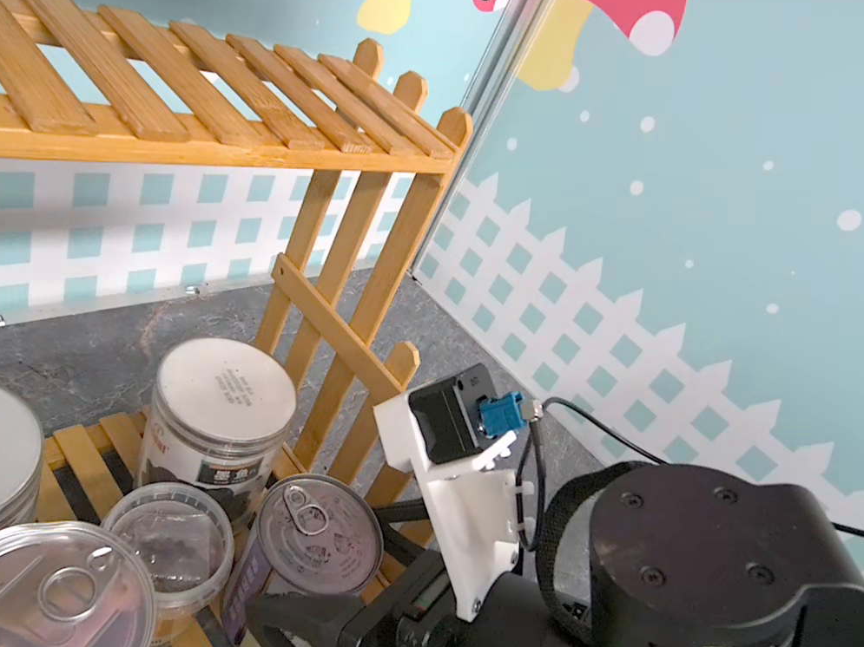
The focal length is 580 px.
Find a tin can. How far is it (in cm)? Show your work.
Pixel: (317, 538)
Opposite edges: (221, 623), (361, 498)
Size in the image = √((361 − 221)² + (623 − 498)²) = 188 px
Real size ≈ 10.7 cm
Depth = focal length × real size / size in the image = 580 × 10.7 / 188 = 33.0 cm
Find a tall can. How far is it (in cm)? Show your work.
Pixel: (224, 396)
Opposite edges: (189, 484), (245, 343)
Size in the image = √((245 − 189)² + (484 − 343)²) = 152 px
Real size ≈ 9.1 cm
Depth = focal length × real size / size in the image = 580 × 9.1 / 152 = 34.7 cm
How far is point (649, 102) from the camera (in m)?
0.65
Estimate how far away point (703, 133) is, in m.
0.62
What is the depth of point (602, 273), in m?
0.72
